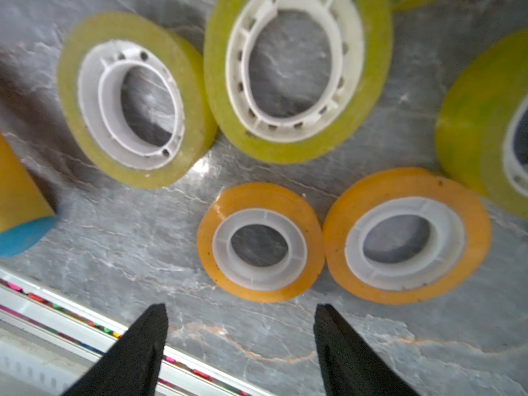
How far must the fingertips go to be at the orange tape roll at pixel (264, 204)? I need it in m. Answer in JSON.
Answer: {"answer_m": 0.048}
